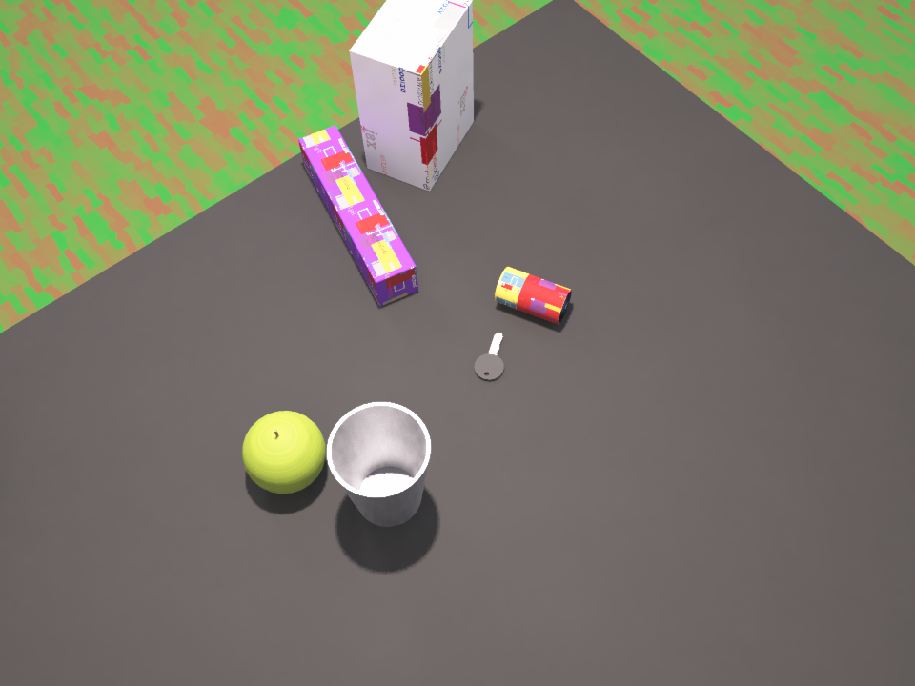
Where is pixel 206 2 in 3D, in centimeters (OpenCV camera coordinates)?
(-55.6, -75.5, 223.9)

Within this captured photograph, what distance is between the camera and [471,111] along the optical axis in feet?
3.300

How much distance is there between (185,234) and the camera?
3.154ft

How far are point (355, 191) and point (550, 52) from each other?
0.292 meters

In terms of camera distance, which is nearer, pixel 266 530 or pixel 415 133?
pixel 266 530

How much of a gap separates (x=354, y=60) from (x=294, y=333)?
244mm

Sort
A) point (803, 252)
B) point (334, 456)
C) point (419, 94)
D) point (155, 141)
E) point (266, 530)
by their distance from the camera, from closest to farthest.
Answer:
point (334, 456), point (266, 530), point (419, 94), point (803, 252), point (155, 141)

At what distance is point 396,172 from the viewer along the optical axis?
98.1 centimetres

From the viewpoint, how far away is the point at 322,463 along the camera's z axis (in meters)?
0.806

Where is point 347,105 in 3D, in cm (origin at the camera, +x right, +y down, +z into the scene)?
(-22.6, -48.8, 207.5)

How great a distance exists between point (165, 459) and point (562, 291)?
1.203ft

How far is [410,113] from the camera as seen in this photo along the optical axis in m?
0.896

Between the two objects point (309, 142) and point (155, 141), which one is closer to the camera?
point (309, 142)

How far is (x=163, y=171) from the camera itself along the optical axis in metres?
1.998

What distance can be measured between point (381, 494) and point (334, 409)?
6.19 inches

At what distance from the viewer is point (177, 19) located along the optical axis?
2.214 m

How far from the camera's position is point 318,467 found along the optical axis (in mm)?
801
